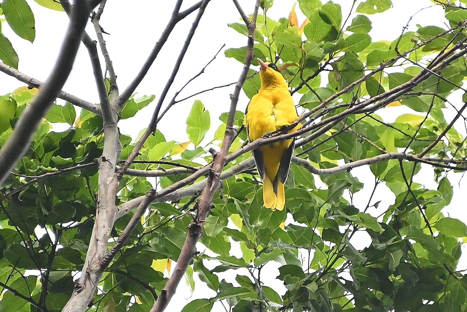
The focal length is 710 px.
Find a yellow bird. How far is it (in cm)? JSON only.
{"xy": [269, 121], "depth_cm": 121.4}
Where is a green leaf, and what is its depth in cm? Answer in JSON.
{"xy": [197, 123], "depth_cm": 100.9}
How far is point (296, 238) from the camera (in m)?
0.951
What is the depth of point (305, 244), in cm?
95.0
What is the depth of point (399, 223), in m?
0.938
